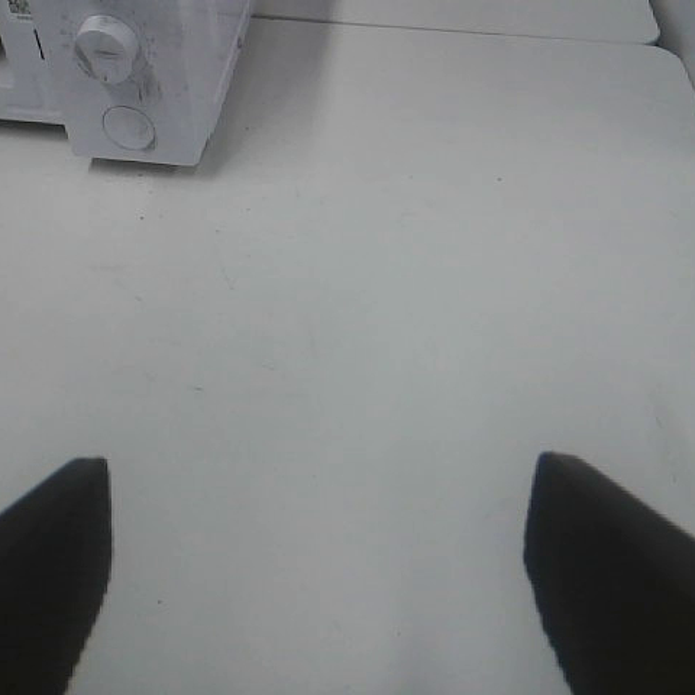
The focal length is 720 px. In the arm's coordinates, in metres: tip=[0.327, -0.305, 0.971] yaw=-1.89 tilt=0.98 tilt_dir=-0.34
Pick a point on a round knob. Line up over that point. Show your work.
Round knob: at (106, 48)
Spot straight below the gripper: below the picture
Error right in the picture ≈ -0.118 m
Error up in the picture ≈ 0.342 m
Picture right, in the arm's axes = (cos(yaw), sin(yaw)) = (cos(-1.89), sin(-1.89)) = (-0.314, -0.949)
Picture up, in the arm's axes = (-sin(yaw), cos(yaw)) = (0.949, -0.314)
Move = error right × picture right + error up × picture up = -0.118 × (-0.314, -0.949) + 0.342 × (0.949, -0.314) = (0.362, 0.005) m
Target = tip + move = (0.327, -0.305) + (0.362, 0.005) = (0.689, -0.300) m
Distance to move = √(0.362² + 0.005²) = 0.362 m
Lined up to begin with (within 0.02 m)? 0.362 ≥ 0.02, so no
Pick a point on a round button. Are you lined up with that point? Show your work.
Round button: at (128, 129)
Spot straight below the gripper: below the picture
Error right in the picture ≈ -0.119 m
Error up in the picture ≈ 0.354 m
Picture right, in the arm's axes = (cos(yaw), sin(yaw)) = (cos(-1.89), sin(-1.89)) = (-0.314, -0.949)
Picture up, in the arm's axes = (-sin(yaw), cos(yaw)) = (0.949, -0.314)
Move = error right × picture right + error up × picture up = -0.119 × (-0.314, -0.949) + 0.354 × (0.949, -0.314) = (0.373, 0.002) m
Target = tip + move = (0.327, -0.305) + (0.373, 0.002) = (0.700, -0.303) m
Distance to move = √(0.373² + 0.002²) = 0.373 m
Lined up (within 0.02 m)? 0.373 ≥ 0.02, so no
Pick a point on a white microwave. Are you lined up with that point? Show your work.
White microwave: at (183, 87)
Spot straight below the gripper: below the picture
Error right in the picture ≈ -0.078 m
Error up in the picture ≈ 0.352 m
Picture right, in the arm's axes = (cos(yaw), sin(yaw)) = (cos(-1.89), sin(-1.89)) = (-0.314, -0.949)
Picture up, in the arm's axes = (-sin(yaw), cos(yaw)) = (0.949, -0.314)
Move = error right × picture right + error up × picture up = -0.078 × (-0.314, -0.949) + 0.352 × (0.949, -0.314) = (0.359, -0.037) m
Target = tip + move = (0.327, -0.305) + (0.359, -0.037) = (0.686, -0.342) m
Distance to move = √(0.359² + (-0.037)²) = 0.361 m
Lined up (within 0.02 m)? 0.361 ≥ 0.02, so no
